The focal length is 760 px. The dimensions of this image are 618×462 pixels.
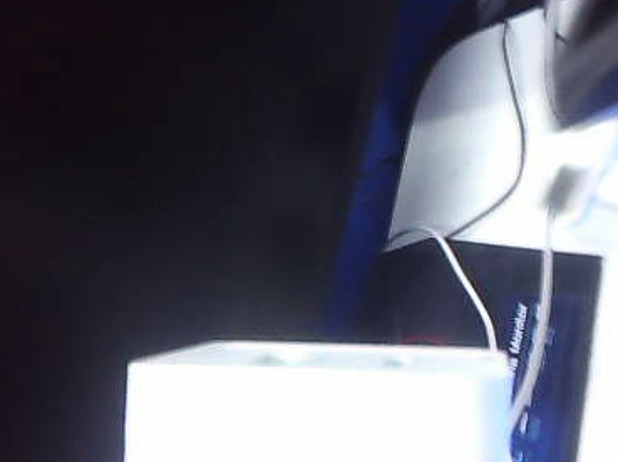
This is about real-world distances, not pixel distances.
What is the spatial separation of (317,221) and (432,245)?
164mm

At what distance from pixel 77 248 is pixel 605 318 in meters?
0.279

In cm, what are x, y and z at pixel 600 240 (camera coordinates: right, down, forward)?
(17.2, 0.6, 43.4)

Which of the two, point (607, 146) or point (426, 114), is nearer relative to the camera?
point (607, 146)

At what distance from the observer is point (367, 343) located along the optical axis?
559 millimetres

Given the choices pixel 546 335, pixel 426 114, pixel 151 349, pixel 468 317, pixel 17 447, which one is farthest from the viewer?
pixel 426 114

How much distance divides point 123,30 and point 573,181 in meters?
0.284

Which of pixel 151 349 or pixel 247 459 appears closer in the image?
pixel 247 459

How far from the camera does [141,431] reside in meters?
0.090

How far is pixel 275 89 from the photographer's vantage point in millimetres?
386

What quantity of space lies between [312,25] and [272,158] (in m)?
0.077

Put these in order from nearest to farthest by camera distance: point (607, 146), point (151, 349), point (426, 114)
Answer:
point (607, 146) < point (151, 349) < point (426, 114)

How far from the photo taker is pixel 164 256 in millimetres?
346

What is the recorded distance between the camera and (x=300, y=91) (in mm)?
396

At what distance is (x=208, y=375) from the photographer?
0.091 m

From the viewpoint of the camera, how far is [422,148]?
60.3cm

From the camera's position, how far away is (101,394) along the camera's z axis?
327 millimetres

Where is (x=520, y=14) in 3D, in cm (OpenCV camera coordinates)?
(16.0, -16.5, 56.3)

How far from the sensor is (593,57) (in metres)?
0.079

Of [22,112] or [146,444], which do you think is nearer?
[146,444]

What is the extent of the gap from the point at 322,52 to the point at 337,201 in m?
0.080

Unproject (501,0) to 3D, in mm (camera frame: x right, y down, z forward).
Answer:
(153, -184, 593)

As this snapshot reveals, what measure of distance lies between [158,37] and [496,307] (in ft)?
0.854
